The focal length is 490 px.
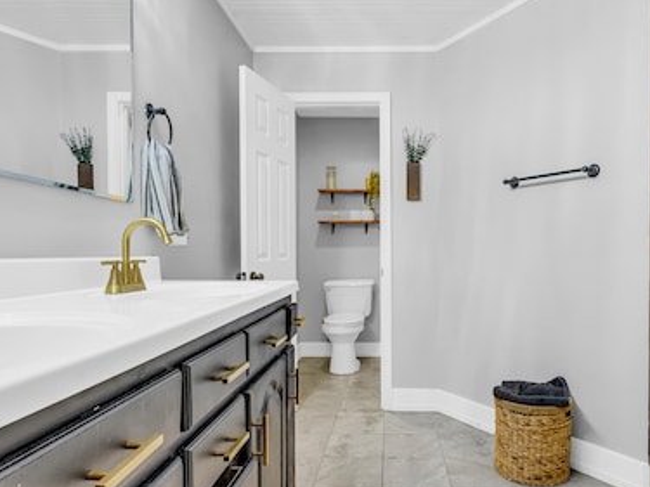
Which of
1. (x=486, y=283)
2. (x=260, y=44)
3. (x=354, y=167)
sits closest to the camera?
(x=486, y=283)

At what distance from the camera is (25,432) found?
487 millimetres

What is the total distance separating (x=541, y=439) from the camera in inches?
78.5

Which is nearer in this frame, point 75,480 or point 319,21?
point 75,480

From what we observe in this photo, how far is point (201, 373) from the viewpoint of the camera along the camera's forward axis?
0.88 metres

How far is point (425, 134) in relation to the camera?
3181mm

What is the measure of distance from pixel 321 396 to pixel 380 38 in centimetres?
247

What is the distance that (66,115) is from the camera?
5.10ft

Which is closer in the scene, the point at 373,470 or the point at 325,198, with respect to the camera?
the point at 373,470

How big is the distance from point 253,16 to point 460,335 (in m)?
2.27

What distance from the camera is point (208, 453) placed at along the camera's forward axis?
2.97 feet

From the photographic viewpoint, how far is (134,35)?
194cm

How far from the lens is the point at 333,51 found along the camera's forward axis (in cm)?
335

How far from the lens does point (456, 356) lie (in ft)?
9.75

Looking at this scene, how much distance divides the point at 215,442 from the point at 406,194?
8.08 ft

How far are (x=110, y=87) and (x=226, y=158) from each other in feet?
3.85

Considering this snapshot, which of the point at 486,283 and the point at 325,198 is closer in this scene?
the point at 486,283

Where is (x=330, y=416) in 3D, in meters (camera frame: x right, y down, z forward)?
(0.05, 1.12, 3.06)

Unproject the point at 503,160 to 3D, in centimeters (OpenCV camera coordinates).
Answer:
(103, -47, 270)

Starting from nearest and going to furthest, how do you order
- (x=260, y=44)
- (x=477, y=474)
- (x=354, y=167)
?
1. (x=477, y=474)
2. (x=260, y=44)
3. (x=354, y=167)

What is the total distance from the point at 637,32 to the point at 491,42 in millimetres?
940

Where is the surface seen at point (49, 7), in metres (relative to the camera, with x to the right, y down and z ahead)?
(-0.73, -0.63, 1.50)

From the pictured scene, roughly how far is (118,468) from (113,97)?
4.88 ft
